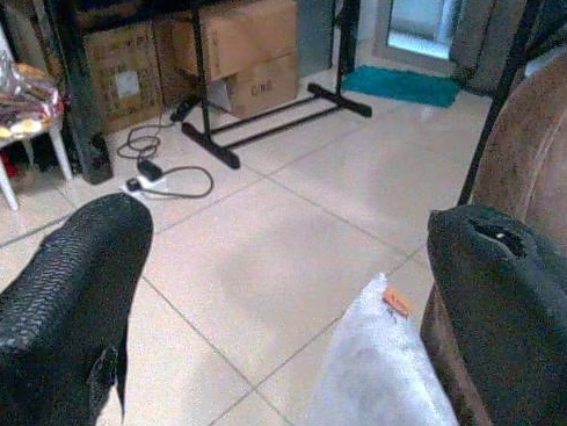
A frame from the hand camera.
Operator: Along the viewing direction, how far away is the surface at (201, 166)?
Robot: 63.9 inches
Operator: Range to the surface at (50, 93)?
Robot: 52.4 inches
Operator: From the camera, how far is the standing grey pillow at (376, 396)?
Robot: 23.5 inches
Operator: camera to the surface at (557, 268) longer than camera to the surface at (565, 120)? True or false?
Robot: False
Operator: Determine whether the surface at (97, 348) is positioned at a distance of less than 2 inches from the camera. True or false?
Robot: False
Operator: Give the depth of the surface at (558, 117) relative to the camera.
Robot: 26.1 inches
